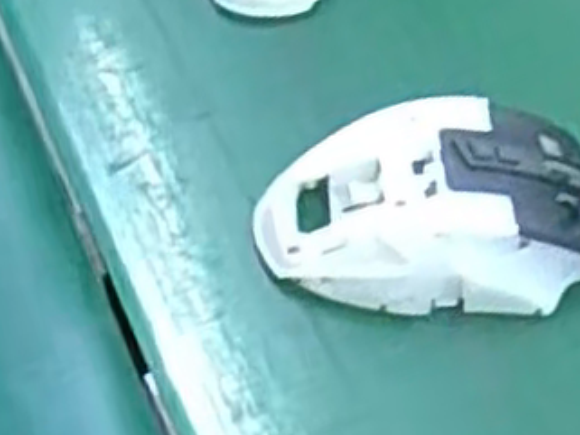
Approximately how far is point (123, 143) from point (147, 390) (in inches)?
3.80

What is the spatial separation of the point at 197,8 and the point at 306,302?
136 mm

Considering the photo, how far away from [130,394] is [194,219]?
6.7cm

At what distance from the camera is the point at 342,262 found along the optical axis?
0.39 meters

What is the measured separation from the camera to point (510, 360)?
381 millimetres

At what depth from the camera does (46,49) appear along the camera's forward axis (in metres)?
0.47

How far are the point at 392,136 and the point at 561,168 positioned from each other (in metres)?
0.06

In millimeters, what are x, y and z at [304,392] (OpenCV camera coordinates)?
(4, 52, 375)

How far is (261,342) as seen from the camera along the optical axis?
38.5 cm

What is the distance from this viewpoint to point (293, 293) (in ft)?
1.29

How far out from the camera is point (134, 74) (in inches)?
17.74

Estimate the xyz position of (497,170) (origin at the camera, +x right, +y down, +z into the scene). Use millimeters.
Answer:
(64, -15, 384)

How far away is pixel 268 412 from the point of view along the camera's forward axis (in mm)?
370

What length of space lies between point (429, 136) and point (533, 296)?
60 mm

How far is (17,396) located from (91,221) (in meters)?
0.07

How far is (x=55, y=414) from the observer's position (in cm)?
36.7

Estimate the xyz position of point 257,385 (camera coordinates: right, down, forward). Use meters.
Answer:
(-0.009, 0.050, 0.375)

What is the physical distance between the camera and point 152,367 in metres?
0.38
